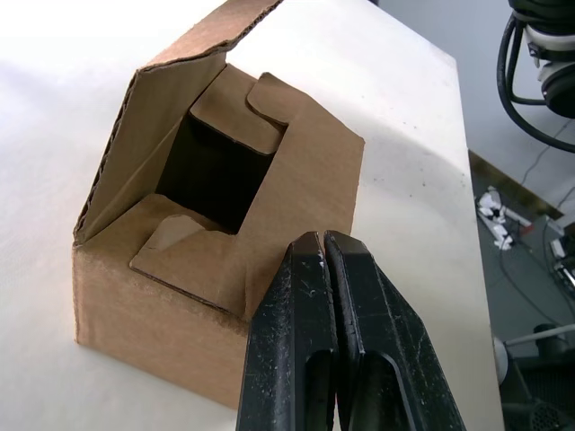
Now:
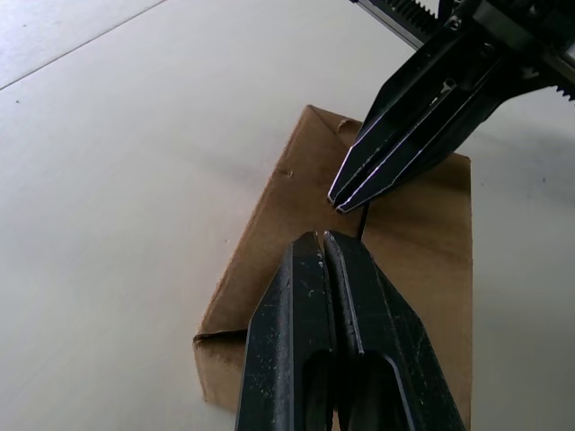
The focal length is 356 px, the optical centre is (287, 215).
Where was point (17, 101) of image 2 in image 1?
out of view
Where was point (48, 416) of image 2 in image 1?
out of view
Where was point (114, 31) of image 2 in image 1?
out of view
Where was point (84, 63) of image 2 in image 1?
out of view
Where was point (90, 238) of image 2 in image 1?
out of view
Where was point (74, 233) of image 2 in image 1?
out of view
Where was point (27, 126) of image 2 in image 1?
out of view
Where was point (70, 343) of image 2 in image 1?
out of view
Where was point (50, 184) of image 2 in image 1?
out of view
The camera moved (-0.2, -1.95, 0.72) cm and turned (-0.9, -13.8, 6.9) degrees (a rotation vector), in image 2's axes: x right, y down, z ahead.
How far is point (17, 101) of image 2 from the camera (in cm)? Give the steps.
In image 1: out of view, so can't triangulate
Depth ≈ 19.9 cm
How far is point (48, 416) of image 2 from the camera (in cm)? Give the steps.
In image 1: out of view, so can't triangulate
Depth ≈ 11.2 cm
